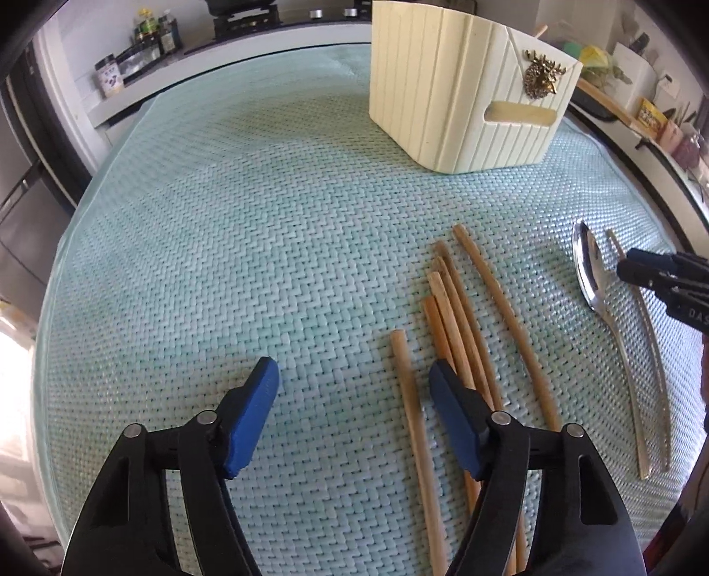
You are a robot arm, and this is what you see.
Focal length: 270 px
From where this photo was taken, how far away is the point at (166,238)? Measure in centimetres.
I'd say 16.1 centimetres.
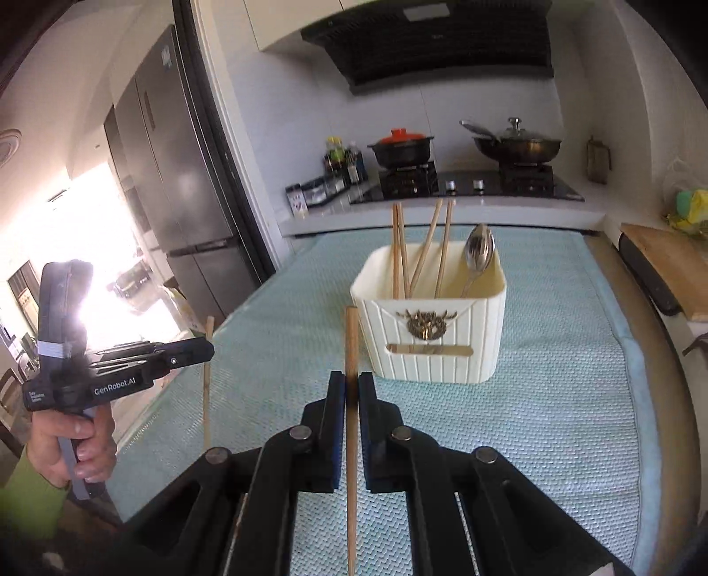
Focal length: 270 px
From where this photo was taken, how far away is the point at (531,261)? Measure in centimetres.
I'd say 45.2 centimetres.
